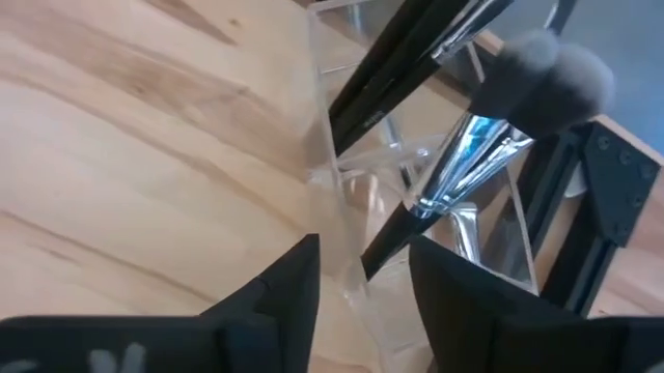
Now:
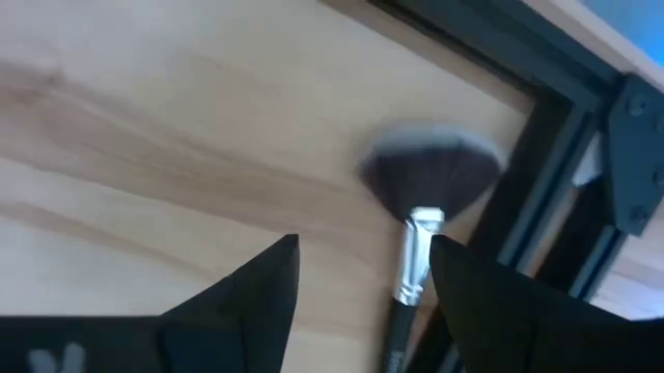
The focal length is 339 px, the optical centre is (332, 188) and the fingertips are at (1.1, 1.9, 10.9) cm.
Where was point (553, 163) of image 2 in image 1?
[549, 179]
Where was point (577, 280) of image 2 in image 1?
[577, 281]
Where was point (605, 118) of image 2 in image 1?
[582, 150]
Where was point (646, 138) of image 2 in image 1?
[615, 168]
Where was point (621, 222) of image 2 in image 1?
[608, 233]
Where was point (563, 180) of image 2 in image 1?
[557, 193]
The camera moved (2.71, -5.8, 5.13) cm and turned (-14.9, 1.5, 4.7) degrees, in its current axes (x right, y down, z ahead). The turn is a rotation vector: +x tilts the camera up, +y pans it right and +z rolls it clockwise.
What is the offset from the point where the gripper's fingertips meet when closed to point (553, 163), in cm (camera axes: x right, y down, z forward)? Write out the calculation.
Same point in image 1: (549, 179)
Lens distortion: small
With the camera's turn undone = (549, 179) rotated by (14.9, -1.5, -4.7) degrees = (542, 71)
Disparity in y = 71 - 163 = -92 px
Pixels from centre = 71 - 188 = -117 px
Depth = (focal length · move down - pixels from centre · move ahead) / disparity = (339 · (-5.8) - (-117) · 5.13) / (-92) = (-1966.2 - (-600.21)) / (-92) = -1365.99 / (-92) = 14.8 cm
Right of the camera = (x - centre x) · depth / focal length = (553 - 332) · 14.8 / 339 = 9.6 cm
Down from the camera = (y - centre y) · depth / focal length = (163 - 188) · 14.8 / 339 = -1.1 cm
Offset = (right, down, depth) - fingertips = (9.6, -1.1, 14.8) - (1.1, 1.9, 10.9) = (8.5, -3.0, 3.9) cm
Between the fingers? no
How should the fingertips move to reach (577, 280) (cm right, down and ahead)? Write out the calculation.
Same point in image 1: (577, 281)
Lens distortion: small
With the camera's turn undone = (577, 281) rotated by (14.9, -1.5, -4.7) degrees = (560, 171)
Disparity in y = 171 - 280 = -109 px
Pixels from centre = 171 - 188 = -17 px
Depth = (focal length · move down - pixels from centre · move ahead) / disparity = (339 · (-5.8) - (-17) · 5.13) / (-109) = (-1966.2 - (-87.21)) / (-109) = -1878.99 / (-109) = 17.2 cm
Right of the camera ≈ 12.6 cm
Down from the camera ≈ 4.7 cm
Offset = (right, down, depth) - fingertips = (12.6, 4.7, 17.2) - (1.1, 1.9, 10.9) = (11.5, 2.8, 6.3) cm
Between the fingers? no
